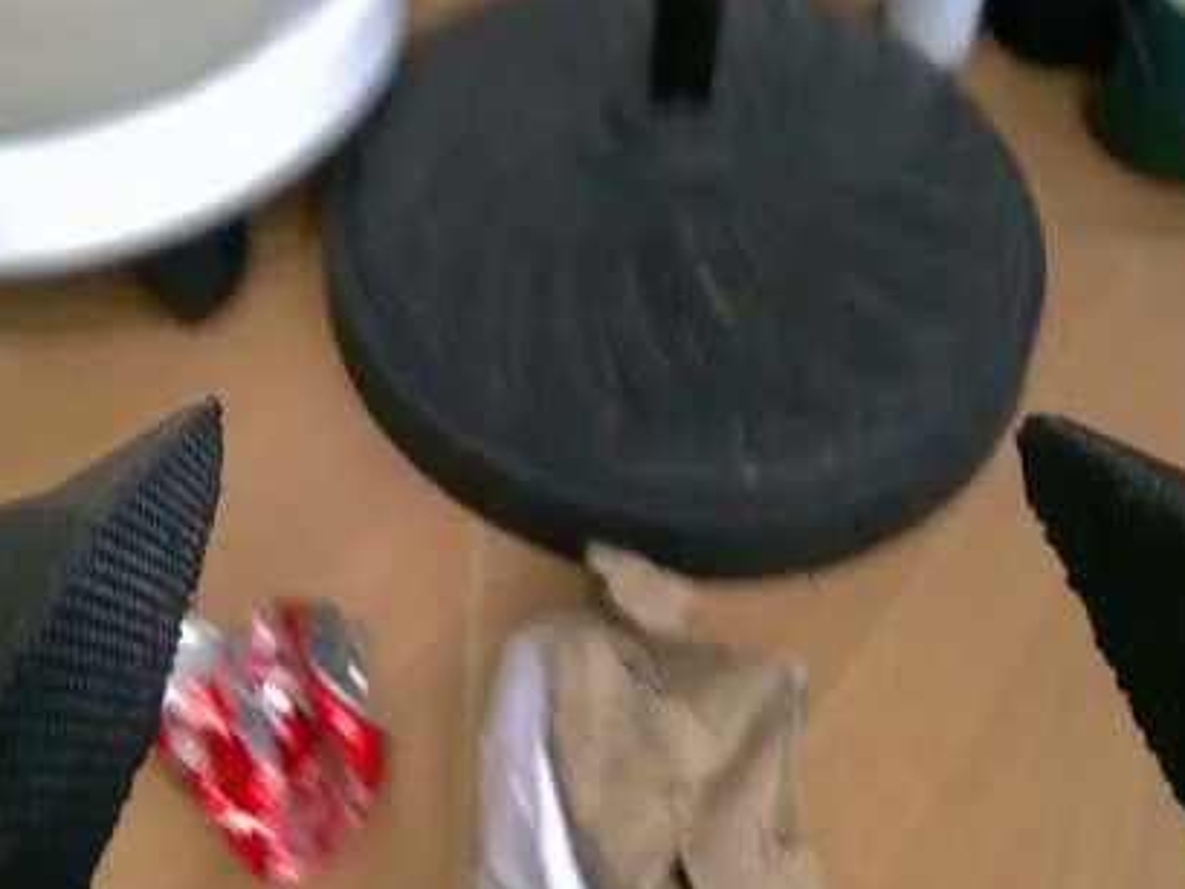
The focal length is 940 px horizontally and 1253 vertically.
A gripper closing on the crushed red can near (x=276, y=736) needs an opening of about 7.9 centimetres.
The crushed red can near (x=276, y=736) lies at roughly 37.6 centimetres from the camera.
